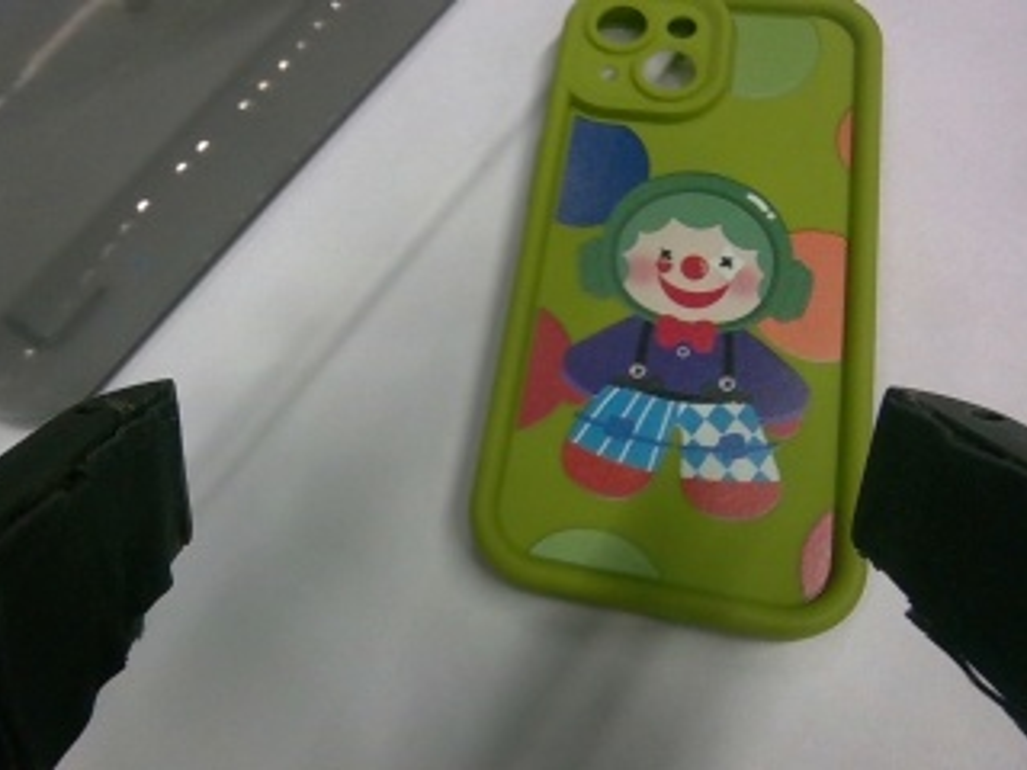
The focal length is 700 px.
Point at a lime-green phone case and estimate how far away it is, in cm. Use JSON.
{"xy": [678, 428], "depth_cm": 13.9}
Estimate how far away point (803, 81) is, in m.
0.161
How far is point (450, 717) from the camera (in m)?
0.137
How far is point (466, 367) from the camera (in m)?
0.159
